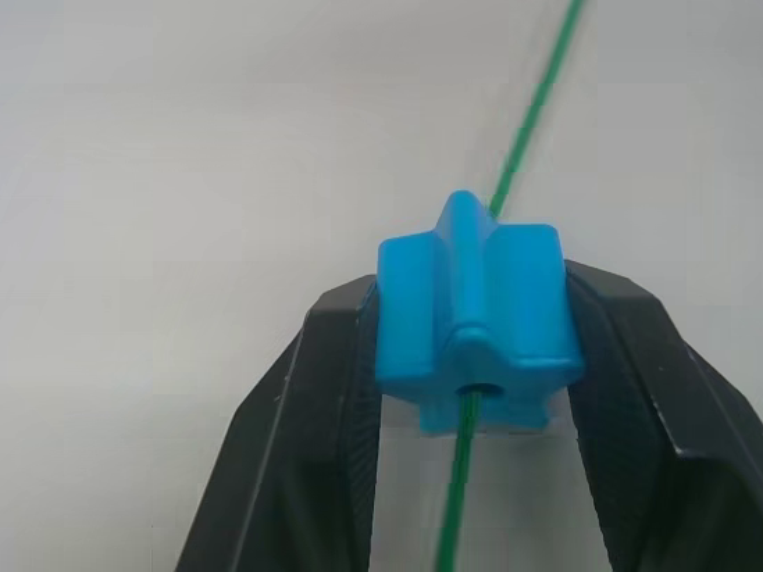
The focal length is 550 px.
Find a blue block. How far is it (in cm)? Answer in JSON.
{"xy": [473, 288], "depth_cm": 7.7}
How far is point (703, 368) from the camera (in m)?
0.06
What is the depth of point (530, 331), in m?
0.08
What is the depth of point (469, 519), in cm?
8.4
